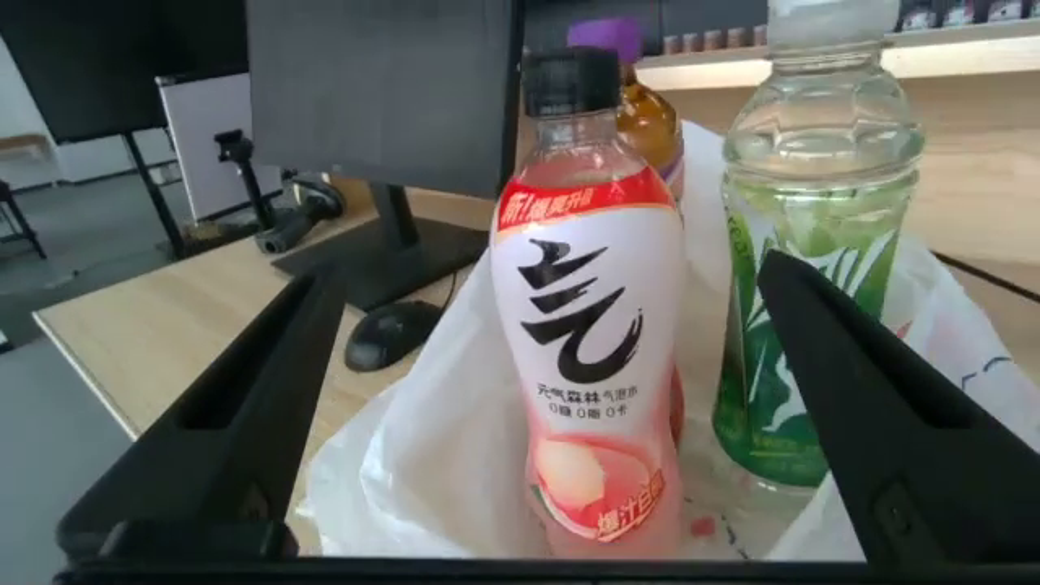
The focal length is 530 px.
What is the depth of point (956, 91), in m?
0.389
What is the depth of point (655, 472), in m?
0.201
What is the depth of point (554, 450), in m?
0.192
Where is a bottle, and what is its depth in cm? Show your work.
Position in the image: (824, 140)
Edges: (727, 211), (893, 257)
Span in the image = √((893 − 727)² + (257 − 211)²) = 172 px
Physical span ≈ 5.9 cm
Distance from the camera = focal length × physical span ÷ span in the image = 530 × 5.9 ÷ 172 = 18.2 cm
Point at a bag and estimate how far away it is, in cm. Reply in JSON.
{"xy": [416, 470], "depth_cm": 24.1}
